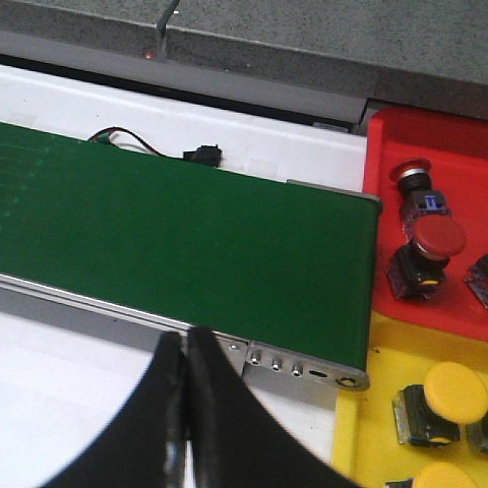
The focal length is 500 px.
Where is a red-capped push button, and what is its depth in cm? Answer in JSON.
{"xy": [439, 238], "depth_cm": 37.8}
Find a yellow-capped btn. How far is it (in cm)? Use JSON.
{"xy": [430, 411], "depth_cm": 33.1}
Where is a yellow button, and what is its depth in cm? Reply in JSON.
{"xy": [454, 391], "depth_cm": 30.9}
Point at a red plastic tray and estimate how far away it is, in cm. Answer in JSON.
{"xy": [466, 149], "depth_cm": 52.1}
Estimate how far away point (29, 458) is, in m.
0.362
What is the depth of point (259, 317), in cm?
34.9
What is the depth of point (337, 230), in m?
0.393
